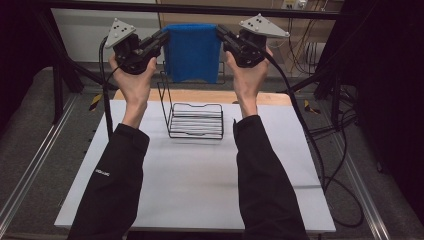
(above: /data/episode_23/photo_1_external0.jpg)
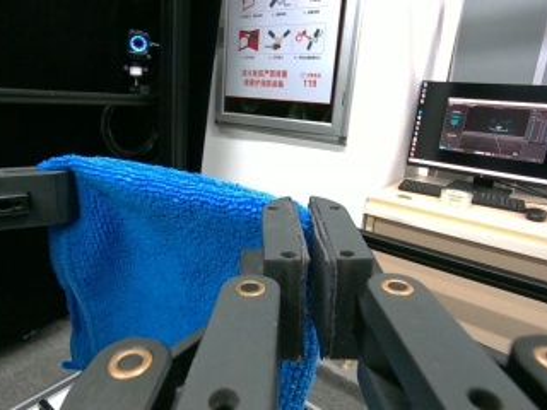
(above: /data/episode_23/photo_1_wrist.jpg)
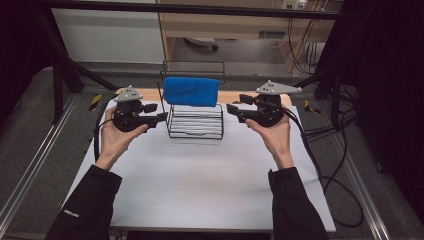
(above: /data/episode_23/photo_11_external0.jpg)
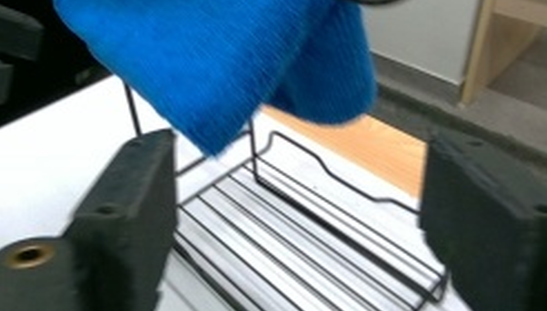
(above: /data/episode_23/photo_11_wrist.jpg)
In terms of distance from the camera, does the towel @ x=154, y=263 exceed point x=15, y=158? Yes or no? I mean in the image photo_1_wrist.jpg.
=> No.
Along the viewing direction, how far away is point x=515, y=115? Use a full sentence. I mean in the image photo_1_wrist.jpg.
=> Measured from the camera, point x=515, y=115 is 1.39 m away.
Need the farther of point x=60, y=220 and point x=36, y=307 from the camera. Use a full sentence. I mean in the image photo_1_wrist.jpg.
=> Seen from the camera, of point x=60, y=220 and point x=36, y=307 the further one is point x=36, y=307.
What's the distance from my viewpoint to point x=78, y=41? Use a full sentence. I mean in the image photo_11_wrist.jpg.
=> The depth of point x=78, y=41 is 1.56 m.
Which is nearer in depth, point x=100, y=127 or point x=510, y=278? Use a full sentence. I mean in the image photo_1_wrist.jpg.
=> Of point x=100, y=127 and point x=510, y=278, the lower depth value goes to point x=510, y=278.
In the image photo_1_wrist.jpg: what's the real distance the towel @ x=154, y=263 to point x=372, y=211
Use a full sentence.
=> The towel @ x=154, y=263 and point x=372, y=211 sit about 1.23 m from each other.
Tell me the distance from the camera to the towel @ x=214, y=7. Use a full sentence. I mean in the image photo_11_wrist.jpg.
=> The range from the camera to the towel @ x=214, y=7 is 0.16 m.
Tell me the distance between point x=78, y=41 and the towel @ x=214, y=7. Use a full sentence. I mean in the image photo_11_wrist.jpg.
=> Measured point to point, point x=78, y=41 and the towel @ x=214, y=7 are 1.57 m apart.
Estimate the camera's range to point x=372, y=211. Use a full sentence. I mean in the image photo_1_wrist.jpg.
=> The range from the camera to point x=372, y=211 is 1.34 m.
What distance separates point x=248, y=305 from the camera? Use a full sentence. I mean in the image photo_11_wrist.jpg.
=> The picture puts point x=248, y=305 at a depth of 0.37 m.
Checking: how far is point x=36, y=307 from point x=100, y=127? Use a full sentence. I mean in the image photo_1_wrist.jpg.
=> The direct distance between point x=36, y=307 and point x=100, y=127 works out to 0.76 m.
